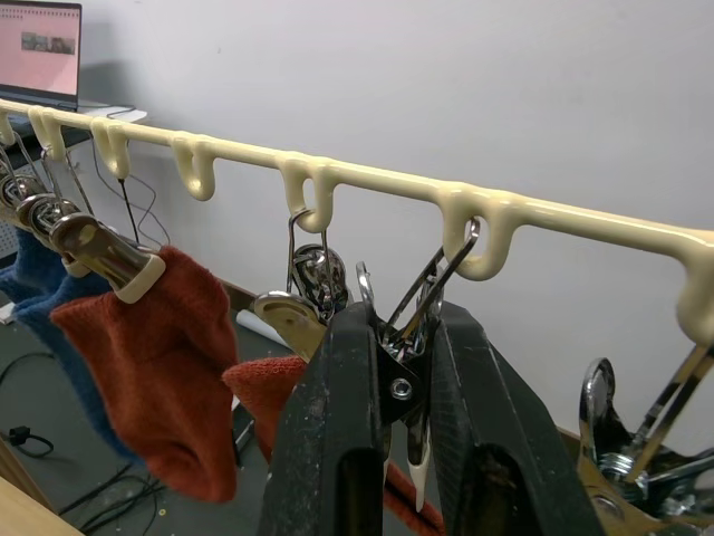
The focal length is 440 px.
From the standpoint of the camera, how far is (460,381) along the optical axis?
0.070 meters

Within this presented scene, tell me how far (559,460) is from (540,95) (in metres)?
0.741

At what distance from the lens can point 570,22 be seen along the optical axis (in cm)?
62.4

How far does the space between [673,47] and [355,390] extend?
29.18 inches

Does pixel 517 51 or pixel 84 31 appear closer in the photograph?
pixel 517 51

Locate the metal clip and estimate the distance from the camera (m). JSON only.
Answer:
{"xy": [412, 329], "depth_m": 0.090}

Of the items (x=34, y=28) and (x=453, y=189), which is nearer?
(x=453, y=189)

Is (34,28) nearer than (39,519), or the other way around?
(39,519)

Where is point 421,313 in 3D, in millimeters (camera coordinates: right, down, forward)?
(13, 10, 90)

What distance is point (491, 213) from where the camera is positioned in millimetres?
93

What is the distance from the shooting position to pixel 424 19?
0.713 m

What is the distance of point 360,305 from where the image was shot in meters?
0.097

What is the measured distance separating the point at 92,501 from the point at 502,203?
1.115m

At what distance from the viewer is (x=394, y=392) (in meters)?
0.087

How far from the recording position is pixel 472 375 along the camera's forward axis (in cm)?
7.1

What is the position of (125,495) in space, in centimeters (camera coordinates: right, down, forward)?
(-49.2, 48.6, 90.5)

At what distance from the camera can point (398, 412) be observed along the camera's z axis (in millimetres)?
85

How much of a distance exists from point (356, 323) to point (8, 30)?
53.00 inches
